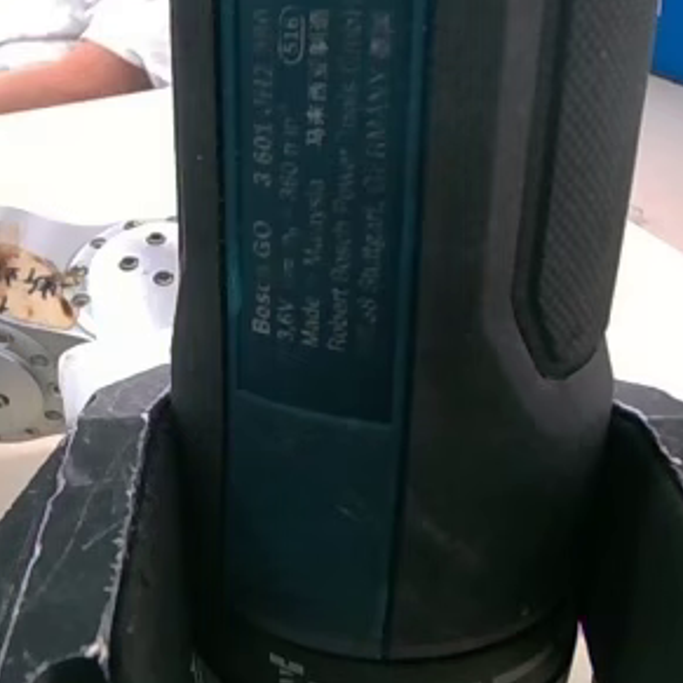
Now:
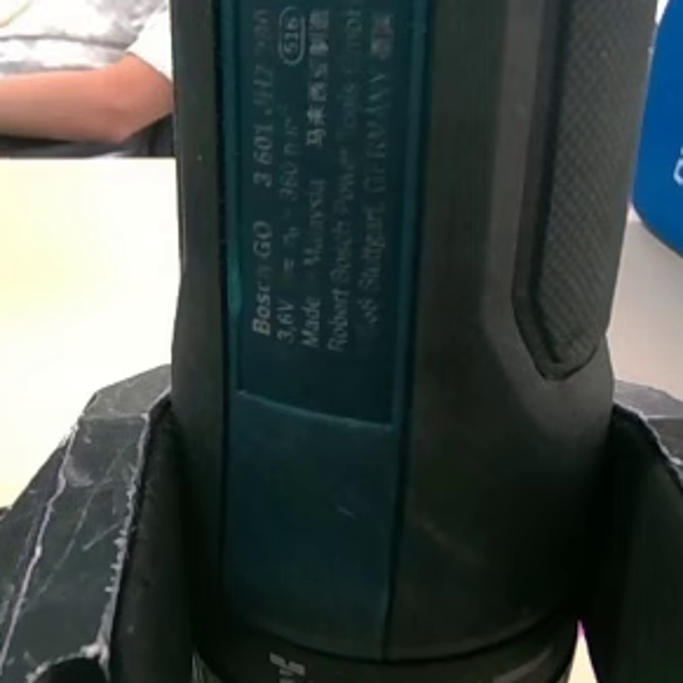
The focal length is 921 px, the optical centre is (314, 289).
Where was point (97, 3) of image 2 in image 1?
[53, 1]
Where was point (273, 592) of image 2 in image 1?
on the gripper
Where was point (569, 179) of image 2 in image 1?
on the gripper
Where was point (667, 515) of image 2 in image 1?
on the gripper
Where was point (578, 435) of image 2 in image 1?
on the gripper
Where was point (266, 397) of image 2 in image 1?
on the gripper
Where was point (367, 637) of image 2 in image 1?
on the gripper
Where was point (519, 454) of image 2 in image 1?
on the gripper
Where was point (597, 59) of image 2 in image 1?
on the gripper
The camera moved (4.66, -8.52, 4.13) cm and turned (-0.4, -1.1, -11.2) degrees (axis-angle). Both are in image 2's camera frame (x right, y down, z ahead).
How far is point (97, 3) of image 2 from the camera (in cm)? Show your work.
Same point in image 1: (53, 1)
Lens distortion: small
Corrected for the turn = (53, 1) rotated by (0.4, 1.1, 11.2) degrees = (133, -48)
Parallax in y = -48 − 3 = -51 px
Pixels from centre = -48 − 289 = -337 px
Depth = (focal length × move down − pixels from centre × move ahead) / parallax = (921 × (-8.52) − (-337) × 4.13) / (-51) = (-7846.92 − (-1391.81)) / (-51) = -6455.11 / (-51) = 126.6 cm
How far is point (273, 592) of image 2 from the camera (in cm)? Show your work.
Same point in image 1: it moves with the camera, so can't triangulate
Depth by eye ≈ 7.2 cm
